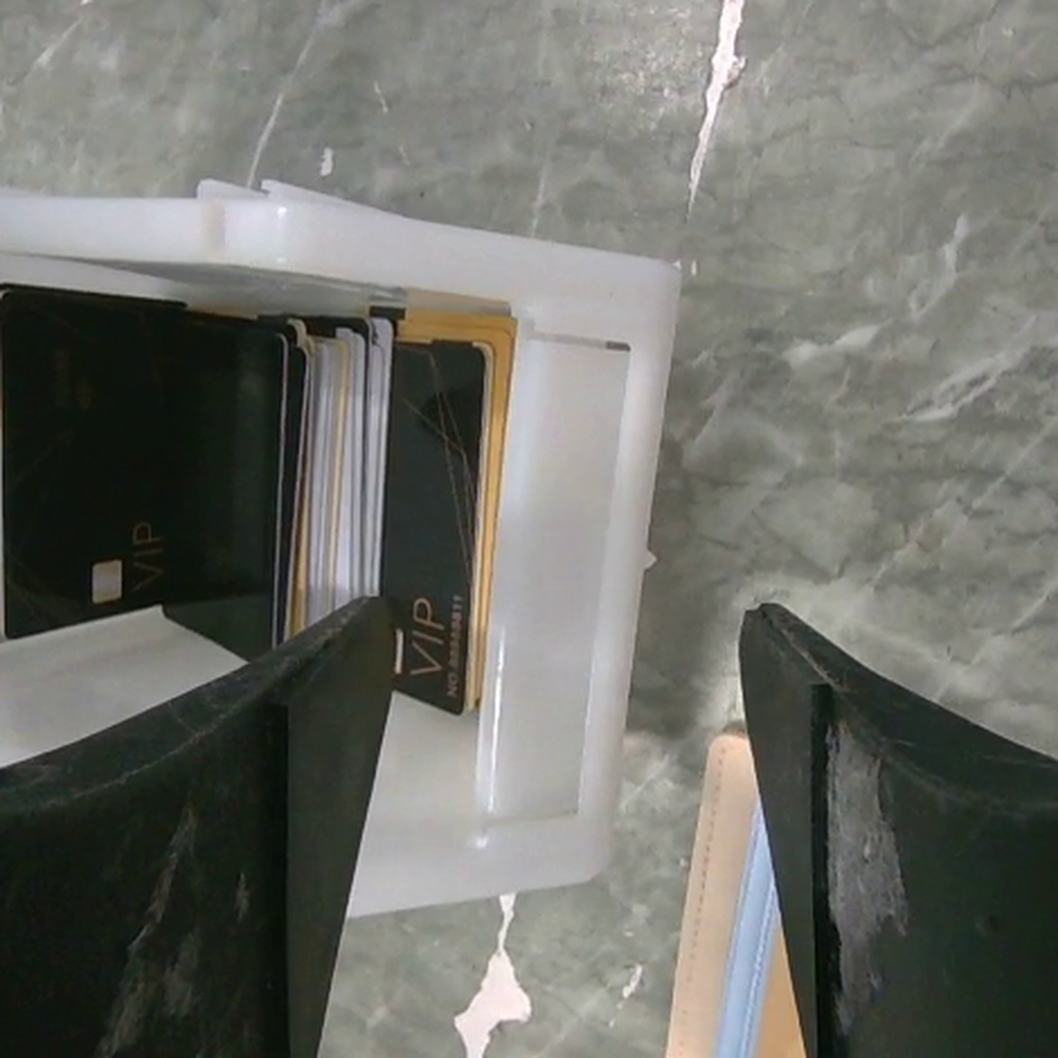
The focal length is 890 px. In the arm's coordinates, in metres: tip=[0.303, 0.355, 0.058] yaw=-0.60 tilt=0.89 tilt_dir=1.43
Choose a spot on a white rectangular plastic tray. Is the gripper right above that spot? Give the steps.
White rectangular plastic tray: at (496, 800)
Going straight down, the gripper lands at: (624, 595)
Offset right in the picture ~ -0.019 m
Offset up in the picture ~ -0.037 m
Picture right, in the arm's axes = (cos(yaw), sin(yaw)) = (cos(-0.60), sin(-0.60)) = (0.825, -0.565)
Picture up, in the arm's axes = (-sin(yaw), cos(yaw)) = (0.565, 0.825)
Move = offset right * picture right + offset up * picture up = -0.019 * (0.825, -0.565) + (-0.037) * (0.565, 0.825) = (-0.037, -0.020) m
New position = tip + move = (0.303, 0.355) + (-0.037, -0.020) = (0.266, 0.335) m
Length of the move = sqrt((-0.037)**2 + (-0.020)**2) = 0.042 m
Lined up (within 0.02 m)? 0.042 >= 0.02, so no
